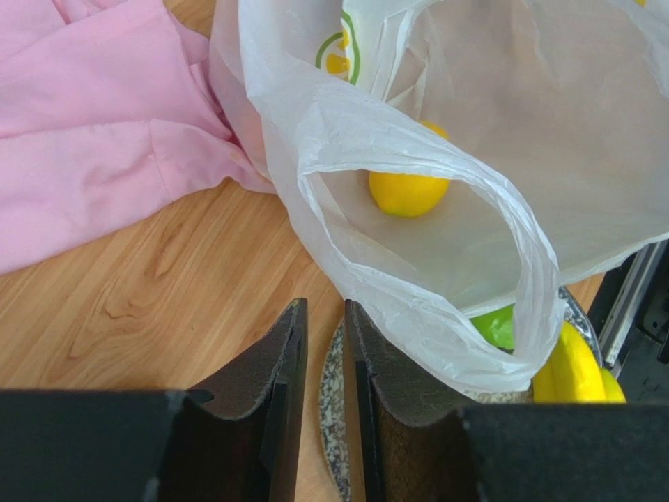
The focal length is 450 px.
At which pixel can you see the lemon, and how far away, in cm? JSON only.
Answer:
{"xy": [406, 191], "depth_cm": 35.6}

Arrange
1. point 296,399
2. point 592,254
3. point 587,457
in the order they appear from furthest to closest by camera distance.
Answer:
point 592,254, point 296,399, point 587,457

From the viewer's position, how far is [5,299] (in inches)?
12.80

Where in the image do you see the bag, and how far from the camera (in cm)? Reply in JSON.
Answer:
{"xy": [461, 115], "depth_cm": 43.3}

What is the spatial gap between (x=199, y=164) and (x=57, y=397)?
0.339 meters

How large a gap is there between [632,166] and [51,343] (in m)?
0.456

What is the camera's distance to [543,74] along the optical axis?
17.74 inches

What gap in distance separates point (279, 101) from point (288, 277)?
17.9cm

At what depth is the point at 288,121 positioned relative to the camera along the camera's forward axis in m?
0.219

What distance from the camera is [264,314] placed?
37.0 centimetres

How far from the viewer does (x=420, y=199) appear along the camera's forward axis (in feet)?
1.184

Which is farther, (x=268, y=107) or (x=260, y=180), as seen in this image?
(x=260, y=180)

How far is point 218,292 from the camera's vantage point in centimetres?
36.3

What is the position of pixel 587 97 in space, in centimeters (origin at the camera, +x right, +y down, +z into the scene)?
(21.9, -13.3, 39.2)

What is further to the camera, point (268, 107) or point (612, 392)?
point (612, 392)

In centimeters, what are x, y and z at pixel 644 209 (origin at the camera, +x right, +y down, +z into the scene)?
(21.8, -2.9, 31.9)

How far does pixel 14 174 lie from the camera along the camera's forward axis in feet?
1.030

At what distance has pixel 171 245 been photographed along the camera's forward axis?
0.357 meters

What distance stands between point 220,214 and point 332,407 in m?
0.180
